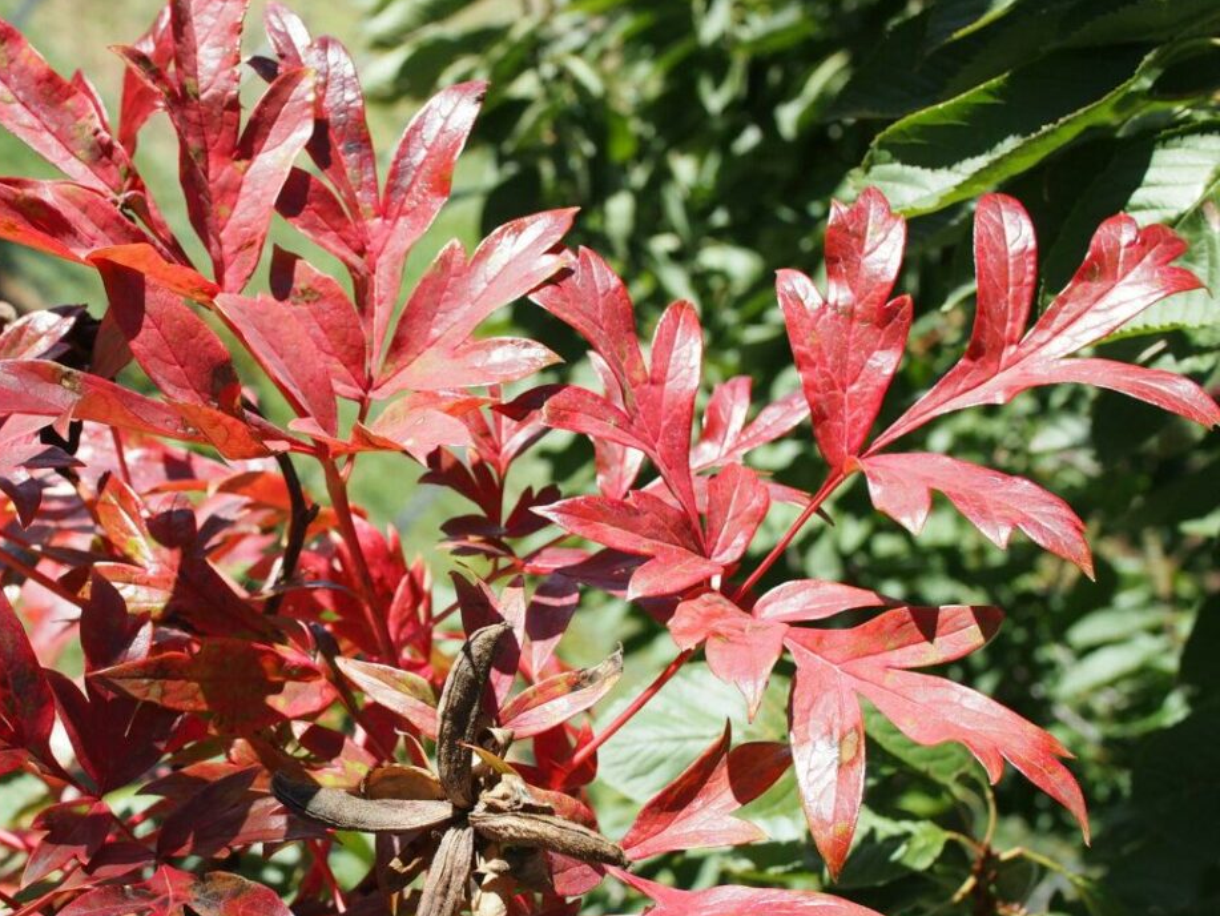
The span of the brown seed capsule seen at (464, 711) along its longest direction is 3.4 cm.
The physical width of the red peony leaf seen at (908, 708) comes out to 5.1 cm.
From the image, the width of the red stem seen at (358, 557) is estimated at 0.3 cm.
